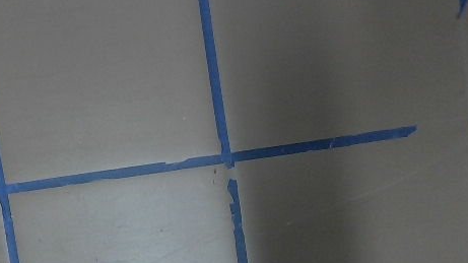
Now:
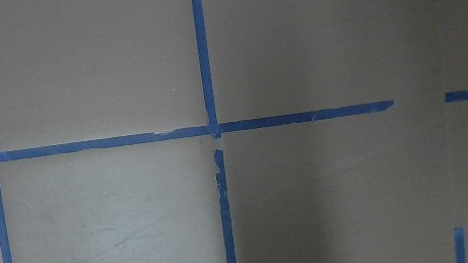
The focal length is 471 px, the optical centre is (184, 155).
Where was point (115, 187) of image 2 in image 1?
[126, 218]
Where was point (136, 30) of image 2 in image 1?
[146, 59]
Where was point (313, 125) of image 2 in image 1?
[331, 153]
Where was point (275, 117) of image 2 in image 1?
[291, 145]
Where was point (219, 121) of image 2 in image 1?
[232, 150]
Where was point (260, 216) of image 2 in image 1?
[277, 248]
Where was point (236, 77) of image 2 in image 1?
[249, 105]
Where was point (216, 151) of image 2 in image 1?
[230, 181]
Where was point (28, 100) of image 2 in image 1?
[39, 131]
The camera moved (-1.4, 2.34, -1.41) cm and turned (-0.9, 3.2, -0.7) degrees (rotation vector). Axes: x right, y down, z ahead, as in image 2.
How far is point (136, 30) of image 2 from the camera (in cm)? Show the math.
In image 1: (146, 59)
Lens distortion: small
Without the rotation = (146, 59) rotated by (0.9, -3.2, 0.7) degrees = (120, 50)
Shift in y = 50 - 30 = 20 px
Pixels from centre = 50 - 155 = -105 px
Depth = (focal length * move down - pixels from centre * move ahead) / shift = (471 * 2.34 - (-105) * (-1.41)) / 20 = (1102.14 - 148.05) / 20 = 954.09 / 20 = 47.7 cm
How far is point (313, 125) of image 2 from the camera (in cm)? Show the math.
In image 1: (331, 153)
Lens distortion: small
Without the rotation = (331, 153) rotated by (0.9, -3.2, 0.7) degrees = (303, 147)
Shift in y = 147 - 125 = 22 px
Pixels from centre = 147 - 155 = -8 px
Depth = (focal length * move down - pixels from centre * move ahead) / shift = (471 * 2.34 - (-8) * (-1.41)) / 22 = (1102.14 - 11.28) / 22 = 1090.86 / 22 = 49.6 cm
